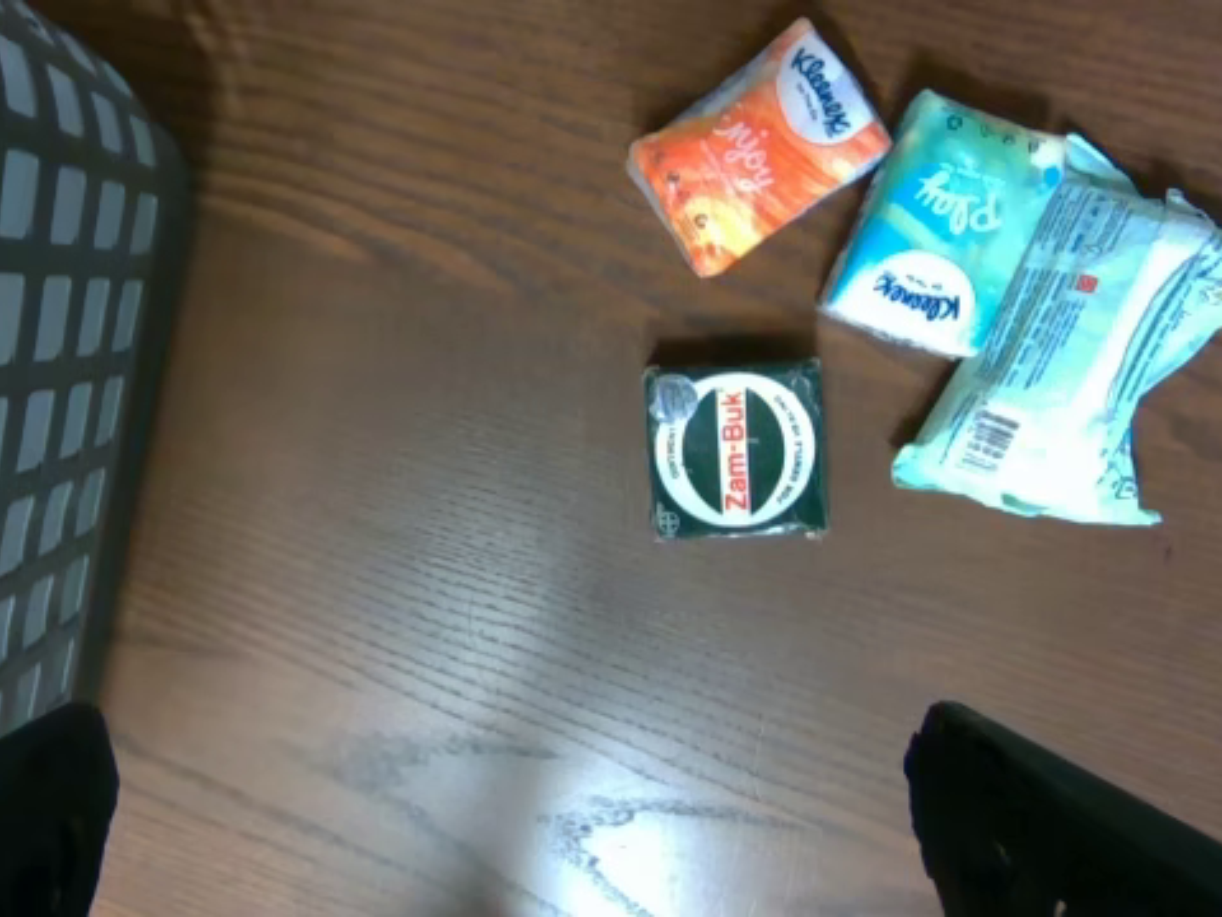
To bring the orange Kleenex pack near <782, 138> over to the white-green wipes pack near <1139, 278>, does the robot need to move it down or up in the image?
Down
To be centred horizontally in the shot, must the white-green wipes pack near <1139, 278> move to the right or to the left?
Left
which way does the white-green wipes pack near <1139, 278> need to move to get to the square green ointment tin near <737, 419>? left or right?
Left
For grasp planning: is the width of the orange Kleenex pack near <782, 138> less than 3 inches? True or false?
True
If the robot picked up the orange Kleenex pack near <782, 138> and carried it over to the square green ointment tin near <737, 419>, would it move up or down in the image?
Down
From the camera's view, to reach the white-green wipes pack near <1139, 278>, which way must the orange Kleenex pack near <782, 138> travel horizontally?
Right
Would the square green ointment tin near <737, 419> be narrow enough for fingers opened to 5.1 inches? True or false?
True
